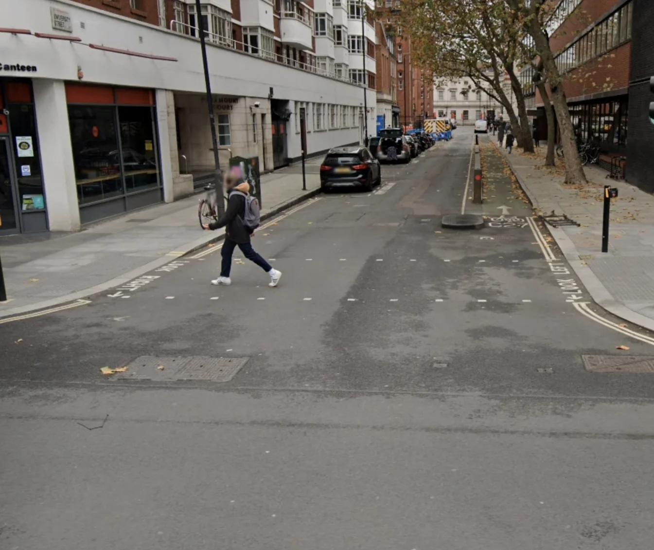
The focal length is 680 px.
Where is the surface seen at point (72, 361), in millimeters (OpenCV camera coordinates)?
(-2767, 937, 7355)

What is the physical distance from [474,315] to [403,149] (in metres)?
31.9

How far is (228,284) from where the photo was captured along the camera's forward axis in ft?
35.4

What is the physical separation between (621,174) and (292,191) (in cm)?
1213

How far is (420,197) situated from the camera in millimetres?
22734

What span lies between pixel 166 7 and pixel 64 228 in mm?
10147

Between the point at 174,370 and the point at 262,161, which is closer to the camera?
the point at 174,370

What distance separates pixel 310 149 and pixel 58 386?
38464 mm

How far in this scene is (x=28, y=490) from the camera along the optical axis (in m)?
4.56

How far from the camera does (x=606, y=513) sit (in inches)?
163

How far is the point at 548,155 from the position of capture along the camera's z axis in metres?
31.5

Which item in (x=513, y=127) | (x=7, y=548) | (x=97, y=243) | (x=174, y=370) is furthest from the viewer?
(x=513, y=127)

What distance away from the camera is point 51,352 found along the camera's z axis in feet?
25.3

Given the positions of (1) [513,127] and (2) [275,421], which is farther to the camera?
(1) [513,127]

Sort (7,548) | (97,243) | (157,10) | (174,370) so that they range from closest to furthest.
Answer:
(7,548) < (174,370) < (97,243) < (157,10)

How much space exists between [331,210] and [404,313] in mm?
11464

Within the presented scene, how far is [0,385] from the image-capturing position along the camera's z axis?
663 centimetres

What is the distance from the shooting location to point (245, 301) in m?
9.84

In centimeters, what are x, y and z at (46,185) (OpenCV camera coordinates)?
(-671, -213, 1619)

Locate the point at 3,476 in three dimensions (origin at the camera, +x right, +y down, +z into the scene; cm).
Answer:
(-228, 142, 477)

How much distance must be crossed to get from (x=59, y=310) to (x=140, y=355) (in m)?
2.73

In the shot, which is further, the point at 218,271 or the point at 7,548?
the point at 218,271

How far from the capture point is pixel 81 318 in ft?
30.0
